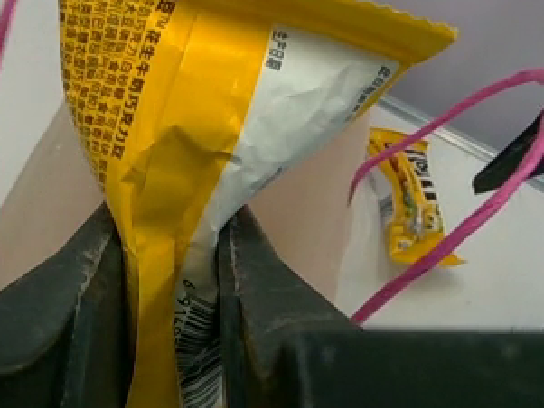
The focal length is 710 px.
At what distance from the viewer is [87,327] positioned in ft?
0.305

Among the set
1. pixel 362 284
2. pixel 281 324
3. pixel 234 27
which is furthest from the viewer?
pixel 362 284

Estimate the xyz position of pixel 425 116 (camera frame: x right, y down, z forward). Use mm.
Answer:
(144, -84, 681)

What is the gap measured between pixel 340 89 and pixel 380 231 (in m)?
0.468

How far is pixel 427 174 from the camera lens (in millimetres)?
577

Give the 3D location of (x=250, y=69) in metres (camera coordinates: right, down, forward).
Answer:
(-0.004, -0.022, 0.116)

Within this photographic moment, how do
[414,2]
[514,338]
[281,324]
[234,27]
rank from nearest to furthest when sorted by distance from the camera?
[514,338] < [281,324] < [234,27] < [414,2]

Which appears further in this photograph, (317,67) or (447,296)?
(447,296)

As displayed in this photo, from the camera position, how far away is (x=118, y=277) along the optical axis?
0.398ft

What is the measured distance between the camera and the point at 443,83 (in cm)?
67.3

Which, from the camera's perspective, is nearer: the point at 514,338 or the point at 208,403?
the point at 514,338

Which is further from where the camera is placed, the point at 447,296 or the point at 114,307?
the point at 447,296

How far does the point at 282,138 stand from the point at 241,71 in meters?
0.013

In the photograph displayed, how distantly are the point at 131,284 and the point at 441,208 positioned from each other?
0.518 m

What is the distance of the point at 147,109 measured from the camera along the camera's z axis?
116mm

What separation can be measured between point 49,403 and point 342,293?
0.471 metres

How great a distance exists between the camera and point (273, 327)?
0.083 meters

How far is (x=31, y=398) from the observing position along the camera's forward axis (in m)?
0.068

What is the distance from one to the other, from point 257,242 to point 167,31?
0.038 meters

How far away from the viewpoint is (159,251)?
119 millimetres

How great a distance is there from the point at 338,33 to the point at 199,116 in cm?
2.7

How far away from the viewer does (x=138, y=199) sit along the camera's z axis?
11.8cm

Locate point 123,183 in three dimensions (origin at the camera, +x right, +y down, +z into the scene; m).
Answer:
(-0.025, -0.004, 0.118)
